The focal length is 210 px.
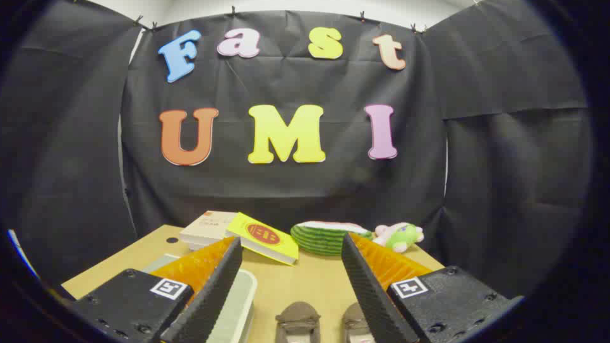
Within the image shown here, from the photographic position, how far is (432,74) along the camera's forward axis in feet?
3.450

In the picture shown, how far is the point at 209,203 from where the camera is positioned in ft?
3.089

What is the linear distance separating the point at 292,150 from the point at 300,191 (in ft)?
0.766

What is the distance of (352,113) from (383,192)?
1.680ft

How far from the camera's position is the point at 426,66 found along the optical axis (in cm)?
104.5

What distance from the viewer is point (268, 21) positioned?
0.976m

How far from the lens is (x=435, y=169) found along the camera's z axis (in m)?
1.071

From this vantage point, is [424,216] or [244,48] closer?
[244,48]

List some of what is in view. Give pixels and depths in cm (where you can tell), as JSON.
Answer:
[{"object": "beige book", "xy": [206, 228], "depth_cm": 67.3}, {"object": "wooden table", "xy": [291, 282], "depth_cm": 55.6}, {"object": "pale storage box", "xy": [234, 316]}, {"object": "green striped watermelon-shaped cushion", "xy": [326, 237], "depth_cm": 69.7}, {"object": "yellow book", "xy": [266, 237], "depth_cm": 70.5}]

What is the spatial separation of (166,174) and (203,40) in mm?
966

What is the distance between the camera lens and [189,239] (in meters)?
0.602

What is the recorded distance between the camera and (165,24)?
87.9 centimetres

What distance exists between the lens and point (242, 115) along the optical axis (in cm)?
97.7

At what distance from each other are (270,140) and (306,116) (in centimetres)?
23.0

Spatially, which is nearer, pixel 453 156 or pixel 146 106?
pixel 146 106

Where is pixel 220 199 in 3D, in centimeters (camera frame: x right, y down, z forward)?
(-41.0, 16.1, 94.9)

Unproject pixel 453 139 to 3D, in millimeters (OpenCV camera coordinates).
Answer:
(905, -206, 1011)
